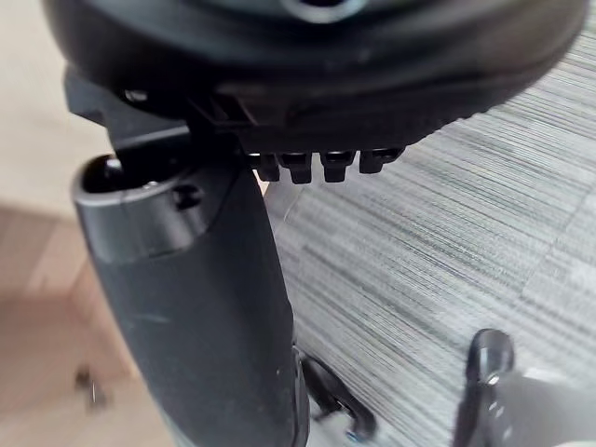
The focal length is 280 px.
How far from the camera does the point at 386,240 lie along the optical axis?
58.3 cm

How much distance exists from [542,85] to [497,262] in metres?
0.343

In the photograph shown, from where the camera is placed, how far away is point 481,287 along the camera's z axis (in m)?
0.505

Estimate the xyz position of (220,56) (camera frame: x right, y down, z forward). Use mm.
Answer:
(-12, -24, 40)

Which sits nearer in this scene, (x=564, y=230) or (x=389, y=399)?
(x=564, y=230)

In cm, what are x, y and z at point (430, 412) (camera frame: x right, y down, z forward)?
(22.8, 33.2, 50.5)

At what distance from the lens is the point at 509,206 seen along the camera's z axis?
508mm

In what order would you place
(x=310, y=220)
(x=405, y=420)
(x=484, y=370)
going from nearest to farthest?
(x=484, y=370) < (x=405, y=420) < (x=310, y=220)

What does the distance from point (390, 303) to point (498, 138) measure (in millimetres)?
377

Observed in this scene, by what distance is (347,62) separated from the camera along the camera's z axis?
41mm

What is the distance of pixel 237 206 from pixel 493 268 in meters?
0.574

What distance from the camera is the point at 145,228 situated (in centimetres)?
4.5

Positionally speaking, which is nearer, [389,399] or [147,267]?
[147,267]

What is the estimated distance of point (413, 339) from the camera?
0.535 metres

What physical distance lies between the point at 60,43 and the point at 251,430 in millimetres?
85

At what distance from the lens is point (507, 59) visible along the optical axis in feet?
0.148

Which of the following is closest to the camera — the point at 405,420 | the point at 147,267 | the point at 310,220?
the point at 147,267

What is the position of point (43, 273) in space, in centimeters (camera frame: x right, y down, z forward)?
(-67.4, 11.8, 71.7)

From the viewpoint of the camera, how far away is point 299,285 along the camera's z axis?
648 millimetres

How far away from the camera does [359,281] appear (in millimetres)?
593

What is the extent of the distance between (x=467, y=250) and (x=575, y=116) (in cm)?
30.2

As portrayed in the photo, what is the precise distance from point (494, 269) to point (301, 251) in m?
0.380
